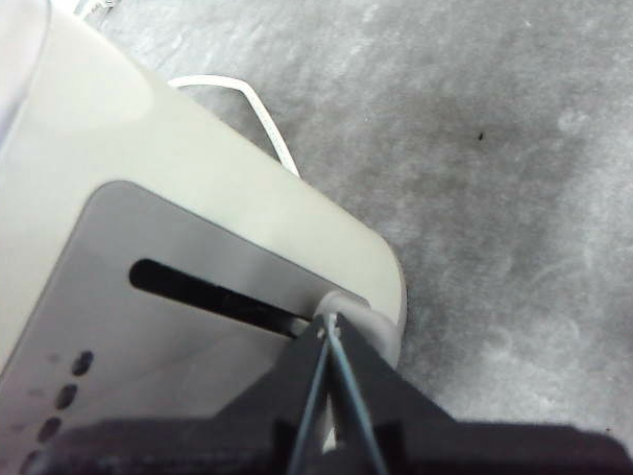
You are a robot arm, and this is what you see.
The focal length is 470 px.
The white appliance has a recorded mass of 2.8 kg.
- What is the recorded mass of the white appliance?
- The recorded mass of the white appliance is 2.8 kg.
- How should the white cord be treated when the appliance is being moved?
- Avoid pulling or snagging it.
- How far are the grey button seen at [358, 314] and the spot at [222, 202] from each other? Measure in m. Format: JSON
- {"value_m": 0.058}
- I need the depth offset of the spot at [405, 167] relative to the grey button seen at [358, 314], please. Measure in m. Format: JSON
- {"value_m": 0.095}
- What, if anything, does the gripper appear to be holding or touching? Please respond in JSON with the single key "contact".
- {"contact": "pale lever-like knob at the end of the slot"}
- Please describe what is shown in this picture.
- The picture shows part of a white appliance, possibly a toaster, with a grey panel, a dark slot and a row of dark oval marks, standing on a mottled grey surface with a white cord behind it and dark gripper fingers at a pale lever-like knob.
